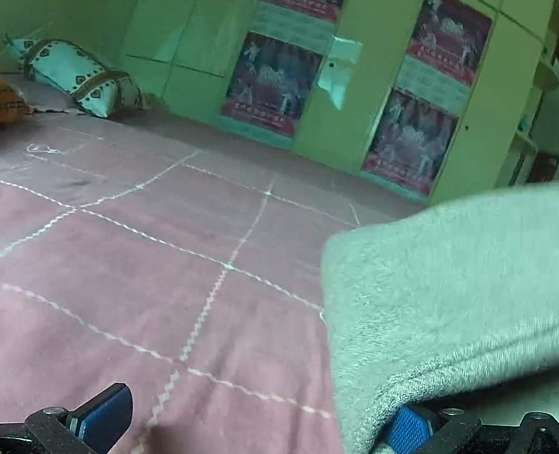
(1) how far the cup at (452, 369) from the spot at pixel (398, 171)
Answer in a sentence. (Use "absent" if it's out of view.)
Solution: absent
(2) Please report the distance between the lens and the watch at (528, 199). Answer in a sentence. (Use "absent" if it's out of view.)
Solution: absent
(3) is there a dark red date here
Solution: No.
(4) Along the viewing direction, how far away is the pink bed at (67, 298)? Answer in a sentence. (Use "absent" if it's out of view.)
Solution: The pink bed at (67, 298) is at a depth of 20.5 centimetres.
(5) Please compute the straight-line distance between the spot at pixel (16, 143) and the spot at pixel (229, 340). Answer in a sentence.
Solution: The vector from the spot at pixel (16, 143) to the spot at pixel (229, 340) has a length of 47.0 centimetres.
